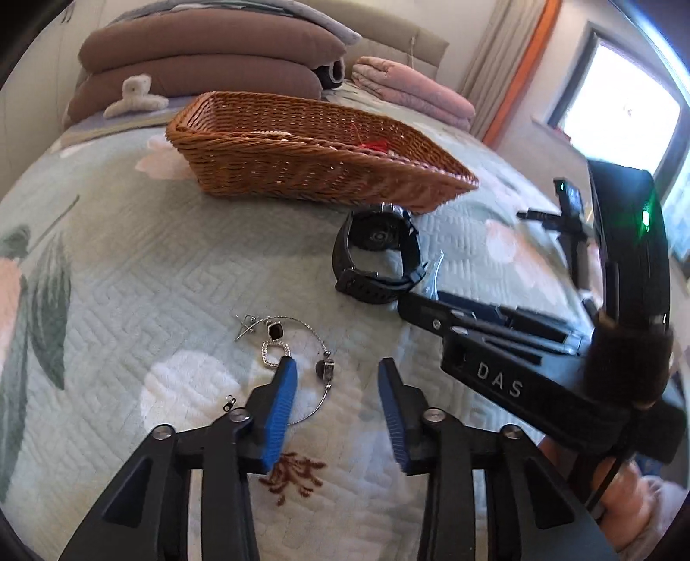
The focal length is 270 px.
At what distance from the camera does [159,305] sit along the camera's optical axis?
12.5 centimetres

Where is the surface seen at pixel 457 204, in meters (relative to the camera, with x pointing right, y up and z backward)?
(0.164, 0.126, -0.332)

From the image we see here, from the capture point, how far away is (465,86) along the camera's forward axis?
1564mm

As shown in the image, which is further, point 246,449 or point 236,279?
point 236,279

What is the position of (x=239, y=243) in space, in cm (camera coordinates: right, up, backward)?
(-6.9, 3.6, -17.1)

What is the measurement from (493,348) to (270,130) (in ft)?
1.053

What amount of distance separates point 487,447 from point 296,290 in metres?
0.131

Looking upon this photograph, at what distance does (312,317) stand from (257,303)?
0.107 feet

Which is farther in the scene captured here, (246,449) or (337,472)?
(337,472)

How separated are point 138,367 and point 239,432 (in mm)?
78

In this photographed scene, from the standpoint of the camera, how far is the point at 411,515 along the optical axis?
95mm

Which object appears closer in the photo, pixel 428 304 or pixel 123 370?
pixel 123 370

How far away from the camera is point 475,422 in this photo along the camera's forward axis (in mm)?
137

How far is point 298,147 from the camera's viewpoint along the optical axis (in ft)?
0.495

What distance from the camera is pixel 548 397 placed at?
0.210 ft

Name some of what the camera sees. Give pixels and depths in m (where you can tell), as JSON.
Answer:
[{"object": "thin wire necklace", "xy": [321, 341]}, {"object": "quilted bed cover", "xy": [142, 267], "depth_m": 0.135}, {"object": "square sparkling earring", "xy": [273, 351], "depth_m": 0.132}]

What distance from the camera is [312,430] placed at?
11.3 cm

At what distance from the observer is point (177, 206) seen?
0.176 meters
